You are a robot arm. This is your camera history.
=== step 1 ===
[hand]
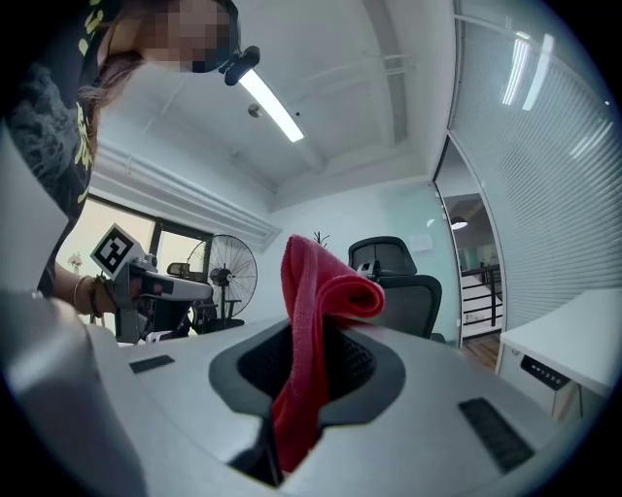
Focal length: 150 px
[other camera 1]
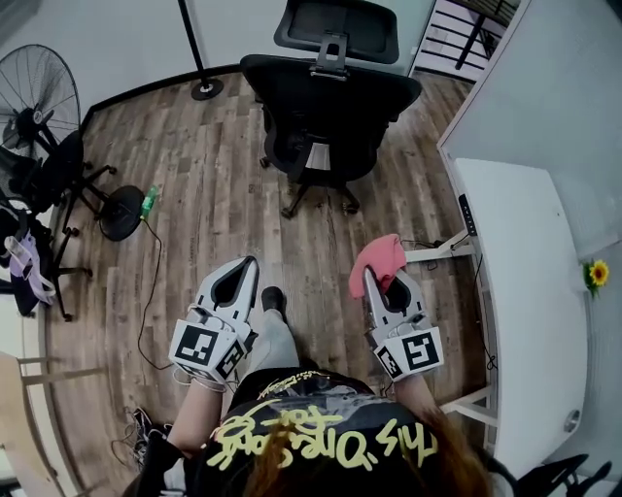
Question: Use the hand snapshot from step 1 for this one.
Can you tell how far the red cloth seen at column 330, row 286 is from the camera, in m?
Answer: 0.09 m

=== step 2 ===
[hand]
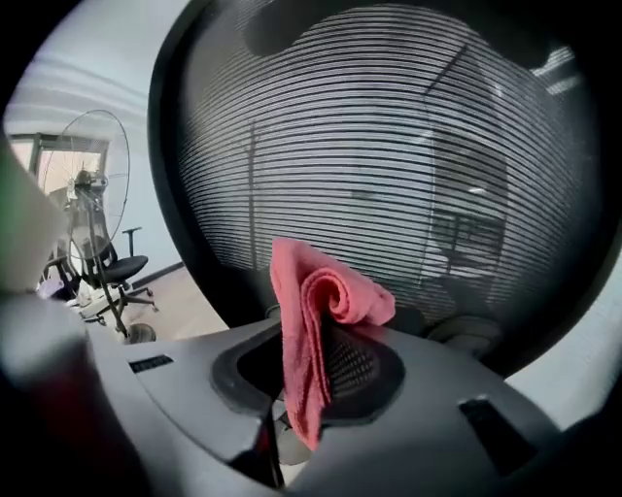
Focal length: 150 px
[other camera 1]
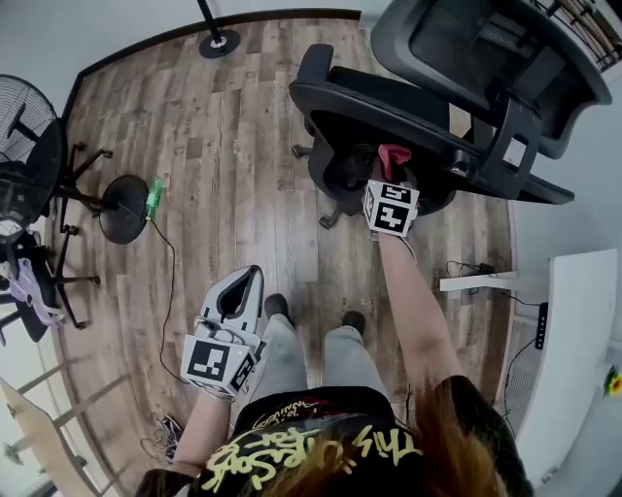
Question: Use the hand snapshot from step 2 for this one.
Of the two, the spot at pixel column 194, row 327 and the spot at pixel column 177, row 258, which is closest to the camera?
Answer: the spot at pixel column 194, row 327

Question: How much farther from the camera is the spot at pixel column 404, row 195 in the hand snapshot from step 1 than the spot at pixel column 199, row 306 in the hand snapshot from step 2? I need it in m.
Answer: 0.82 m

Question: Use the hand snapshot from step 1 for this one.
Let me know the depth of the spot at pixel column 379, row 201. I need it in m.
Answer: 2.07 m

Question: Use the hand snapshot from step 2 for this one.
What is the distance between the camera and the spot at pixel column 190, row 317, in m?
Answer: 0.92 m

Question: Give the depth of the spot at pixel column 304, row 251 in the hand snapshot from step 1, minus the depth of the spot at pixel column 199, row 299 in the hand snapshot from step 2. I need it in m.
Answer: -1.07 m

